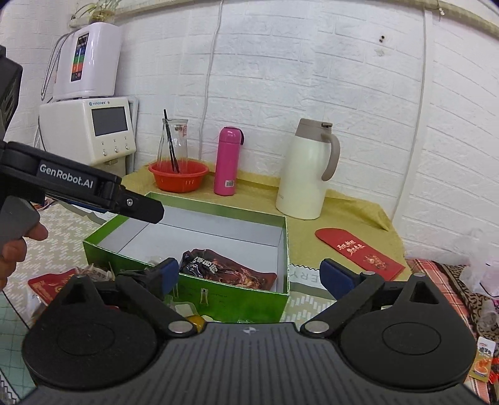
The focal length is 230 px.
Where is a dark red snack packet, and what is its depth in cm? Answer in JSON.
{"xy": [225, 271], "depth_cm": 33.6}
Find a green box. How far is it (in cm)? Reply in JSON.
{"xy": [243, 302], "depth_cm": 24.0}
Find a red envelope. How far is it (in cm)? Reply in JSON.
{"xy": [359, 252], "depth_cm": 45.9}
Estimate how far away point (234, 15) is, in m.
0.559
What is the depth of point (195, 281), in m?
0.238
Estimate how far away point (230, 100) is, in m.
0.663
